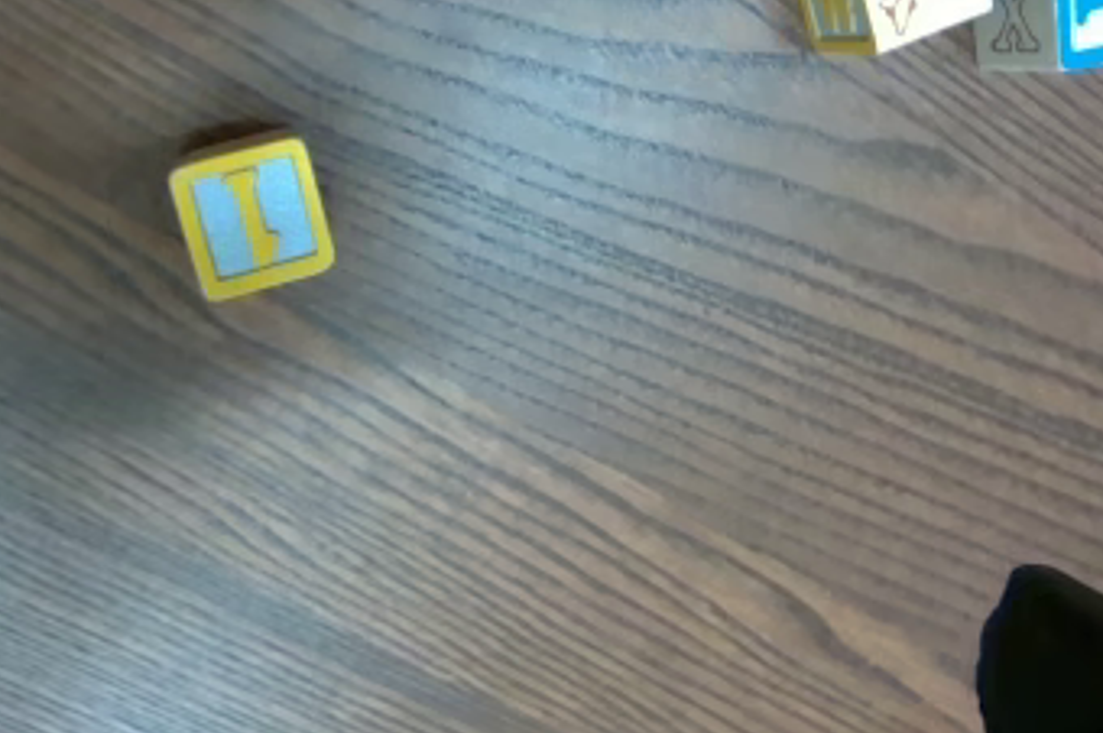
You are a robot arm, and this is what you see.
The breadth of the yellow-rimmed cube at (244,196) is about 1 inch.
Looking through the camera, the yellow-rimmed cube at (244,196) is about 9 inches away.
